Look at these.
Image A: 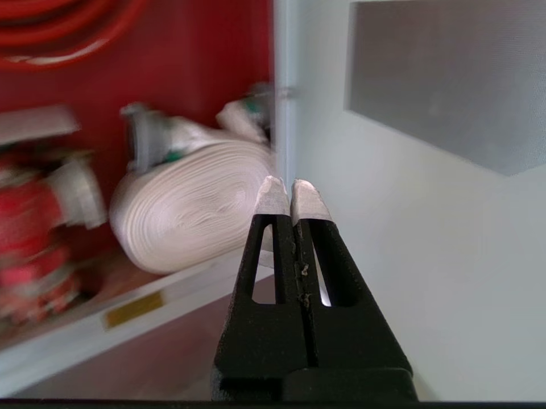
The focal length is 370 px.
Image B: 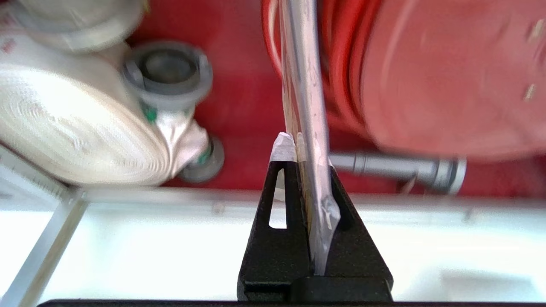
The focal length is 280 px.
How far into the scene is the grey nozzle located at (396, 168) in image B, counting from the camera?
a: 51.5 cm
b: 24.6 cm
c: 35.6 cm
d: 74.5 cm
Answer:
a
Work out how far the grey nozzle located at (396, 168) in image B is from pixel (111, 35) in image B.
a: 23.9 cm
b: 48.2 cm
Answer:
b
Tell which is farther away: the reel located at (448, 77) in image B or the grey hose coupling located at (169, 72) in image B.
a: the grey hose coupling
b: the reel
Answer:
a
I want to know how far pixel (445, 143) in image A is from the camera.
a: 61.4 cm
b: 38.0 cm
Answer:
b
